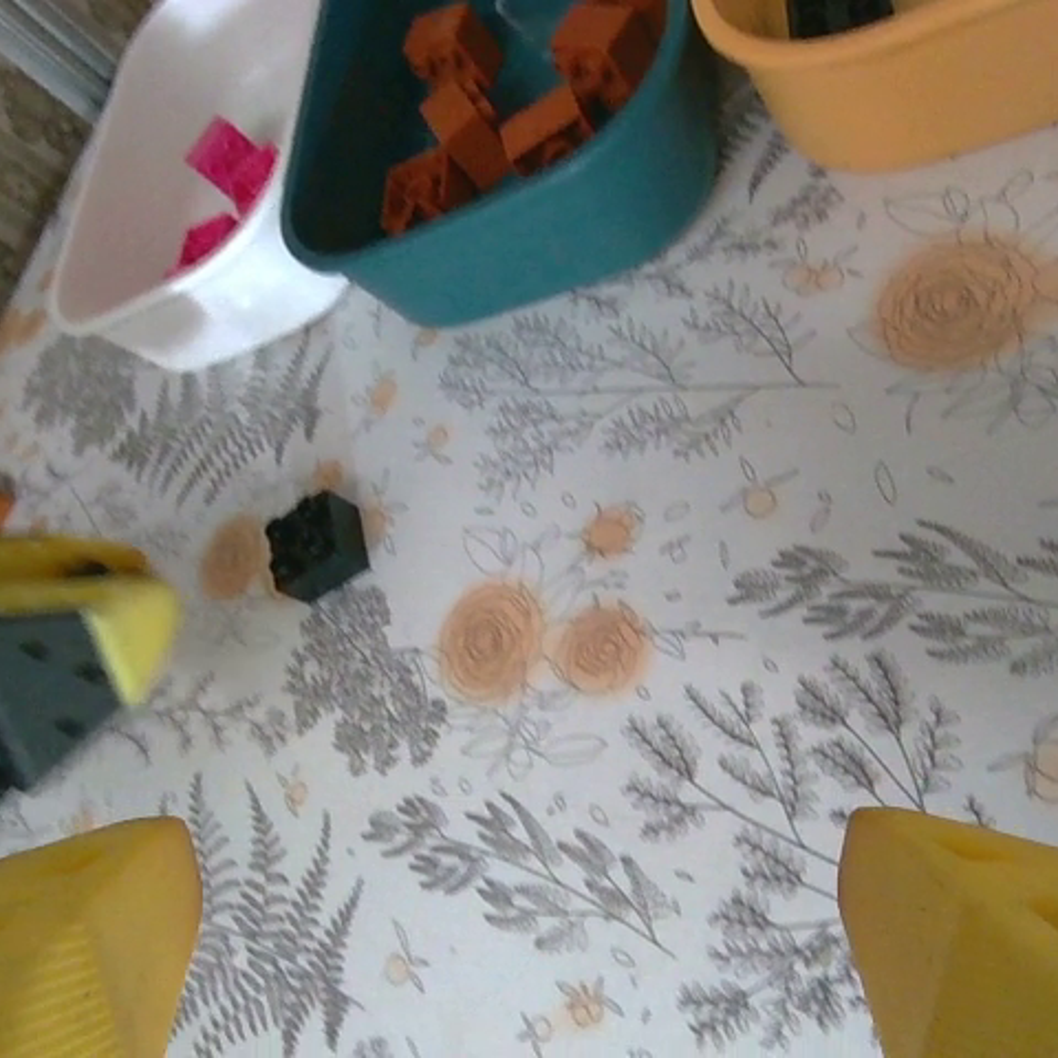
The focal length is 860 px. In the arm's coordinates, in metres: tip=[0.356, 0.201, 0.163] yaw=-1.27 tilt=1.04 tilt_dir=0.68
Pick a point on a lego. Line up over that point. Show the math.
Lego: at (318, 538)
Where the gripper would land: (842, 920)
Gap right in the image ≈ -0.155 m
Gap up in the image ≈ 0.134 m
Image right, in the arm's axes = (cos(yaw), sin(yaw)) = (cos(-1.27), sin(-1.27)) = (0.296, -0.955)
Image up, in the arm's axes = (-sin(yaw), cos(yaw)) = (0.955, 0.296)
Move = gap right * image right + gap up * image up = -0.155 * (0.296, -0.955) + 0.134 * (0.955, 0.296) = (0.082, 0.188) m
Target = tip + move = (0.356, 0.201) + (0.082, 0.188) = (0.438, 0.389) m
Distance to move = sqrt(0.082^2 + 0.188^2) = 0.205 m
Lined up already (within 0.02 m)? 0.205 >= 0.02, so no
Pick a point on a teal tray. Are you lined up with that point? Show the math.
Teal tray: at (549, 232)
Where the gripper would land: (842, 920)
Gap right in the image ≈ -0.041 m
Gap up in the image ≈ 0.204 m
Image right, in the arm's axes = (cos(yaw), sin(yaw)) = (cos(-1.27), sin(-1.27)) = (0.296, -0.955)
Image up, in the arm's axes = (-sin(yaw), cos(yaw)) = (0.955, 0.296)
Move = gap right * image right + gap up * image up = -0.041 * (0.296, -0.955) + 0.204 * (0.955, 0.296) = (0.183, 0.100) m
Target = tip + move = (0.356, 0.201) + (0.183, 0.100) = (0.539, 0.301) m
Distance to move = sqrt(0.183^2 + 0.100^2) = 0.209 m
Lined up (within 0.02 m)? 0.209 >= 0.02, so no
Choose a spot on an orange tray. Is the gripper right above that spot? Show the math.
Orange tray: at (946, 78)
Where the gripper would land: (842, 920)
Gap right in the image ≈ 0.077 m
Gap up in the image ≈ 0.196 m
Image right, in the arm's axes = (cos(yaw), sin(yaw)) = (cos(-1.27), sin(-1.27)) = (0.296, -0.955)
Image up, in the arm's axes = (-sin(yaw), cos(yaw)) = (0.955, 0.296)
Move = gap right * image right + gap up * image up = 0.077 * (0.296, -0.955) + 0.196 * (0.955, 0.296) = (0.210, -0.016) m
Target = tip + move = (0.356, 0.201) + (0.210, -0.016) = (0.566, 0.185) m
Distance to move = sqrt(0.210^2 + (-0.016)^2) = 0.211 m
Lined up (within 0.02 m)? 0.211 >= 0.02, so no
